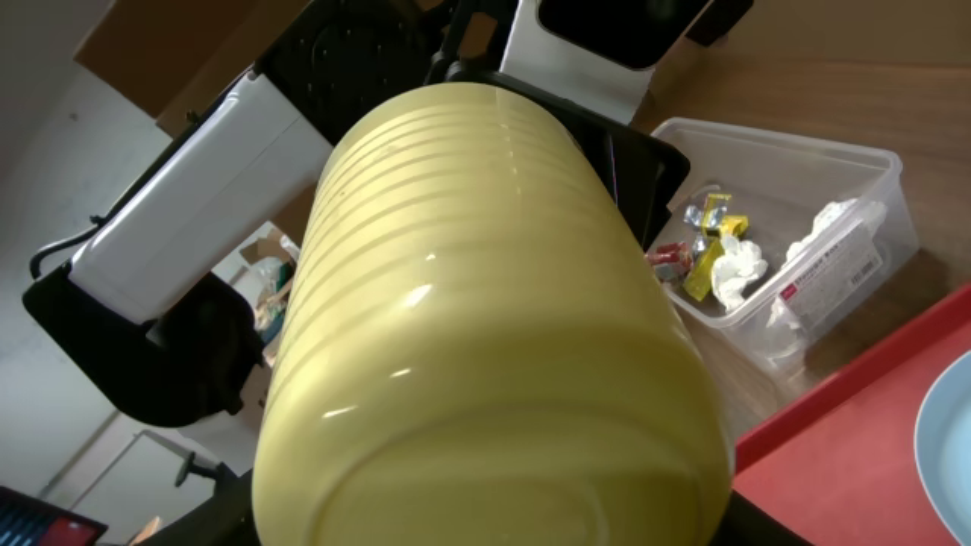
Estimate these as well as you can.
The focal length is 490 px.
Would the red tray located at <827, 467> require a move to the left to line up with the stationary gripper? Write 1 for yes and 0 for no.
1
Hey, the place where the glossy round plate located at <942, 434> is: how would the red tray located at <827, 467> have to move to get there, in the camera's left/right, up/down and forward/back? Give it in cm. Positive means right and up and forward.
(4.4, 3.8, -4.0)
